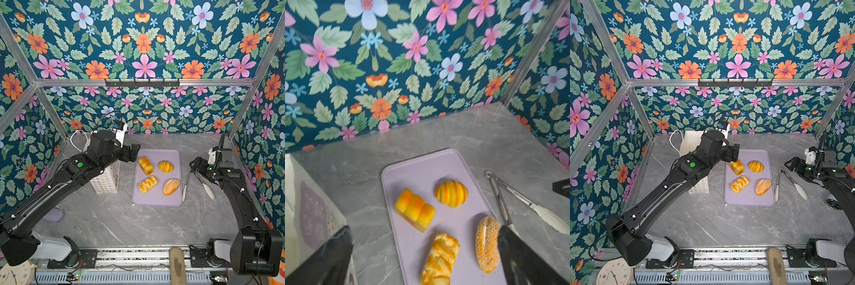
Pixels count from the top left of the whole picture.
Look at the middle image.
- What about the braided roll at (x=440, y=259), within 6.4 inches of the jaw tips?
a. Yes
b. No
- b
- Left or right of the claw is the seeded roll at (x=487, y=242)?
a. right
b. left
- a
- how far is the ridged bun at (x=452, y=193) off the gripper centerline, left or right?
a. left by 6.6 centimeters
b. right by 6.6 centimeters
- b
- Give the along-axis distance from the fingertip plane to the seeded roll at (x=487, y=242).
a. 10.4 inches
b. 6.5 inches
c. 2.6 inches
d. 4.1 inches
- b
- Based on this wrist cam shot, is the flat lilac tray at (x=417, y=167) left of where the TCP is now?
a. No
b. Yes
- b
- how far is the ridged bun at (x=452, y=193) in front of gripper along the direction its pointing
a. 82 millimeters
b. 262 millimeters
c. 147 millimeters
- b
